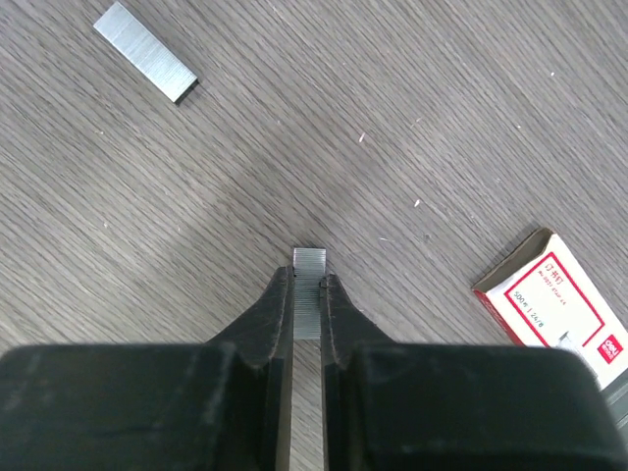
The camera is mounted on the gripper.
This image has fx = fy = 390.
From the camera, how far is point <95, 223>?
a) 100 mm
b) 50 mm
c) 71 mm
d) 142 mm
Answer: d) 142 mm
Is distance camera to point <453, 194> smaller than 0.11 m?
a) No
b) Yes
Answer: a) No
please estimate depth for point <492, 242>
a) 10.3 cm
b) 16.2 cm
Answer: b) 16.2 cm
